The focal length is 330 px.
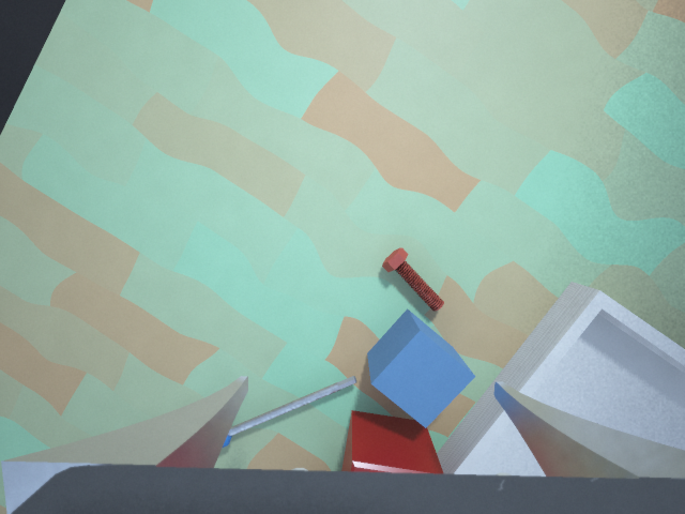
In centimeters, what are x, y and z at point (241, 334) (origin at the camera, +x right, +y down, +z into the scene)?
(-5.8, 4.4, 19.1)

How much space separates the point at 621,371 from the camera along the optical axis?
0.186m

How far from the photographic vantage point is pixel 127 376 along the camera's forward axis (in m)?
0.196

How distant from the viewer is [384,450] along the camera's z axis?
0.542 ft

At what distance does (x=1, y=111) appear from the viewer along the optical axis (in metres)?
0.406

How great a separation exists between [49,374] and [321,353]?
0.528 ft

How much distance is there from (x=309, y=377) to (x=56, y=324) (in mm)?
149

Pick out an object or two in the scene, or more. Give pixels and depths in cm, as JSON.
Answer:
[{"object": "cube", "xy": [417, 368], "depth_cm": 15.6}, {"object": "bolt", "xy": [412, 278], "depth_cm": 17.5}]

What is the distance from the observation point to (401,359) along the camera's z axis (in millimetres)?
155

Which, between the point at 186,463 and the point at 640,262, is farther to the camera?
the point at 640,262

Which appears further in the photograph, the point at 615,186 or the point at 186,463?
the point at 615,186

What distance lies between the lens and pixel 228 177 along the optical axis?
0.590 feet

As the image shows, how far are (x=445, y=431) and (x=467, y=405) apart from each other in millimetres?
20

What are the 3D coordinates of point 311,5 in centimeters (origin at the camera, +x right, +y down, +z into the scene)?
(-1.5, -12.6, 16.8)

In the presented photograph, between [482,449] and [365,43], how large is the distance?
8.56 inches

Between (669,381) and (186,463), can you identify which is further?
(669,381)

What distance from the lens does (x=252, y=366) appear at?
7.63 inches

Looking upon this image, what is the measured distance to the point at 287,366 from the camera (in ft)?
0.635
